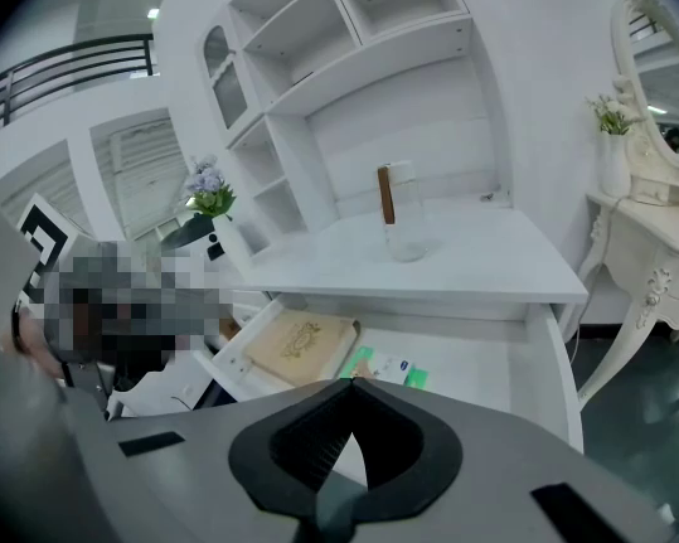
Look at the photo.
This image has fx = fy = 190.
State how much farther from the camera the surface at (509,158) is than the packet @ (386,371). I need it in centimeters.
7.2

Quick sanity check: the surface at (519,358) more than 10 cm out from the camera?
Yes

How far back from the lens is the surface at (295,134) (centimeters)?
69.8

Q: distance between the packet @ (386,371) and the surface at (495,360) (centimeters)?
18.0

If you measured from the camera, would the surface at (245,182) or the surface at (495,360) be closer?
surface at (495,360)

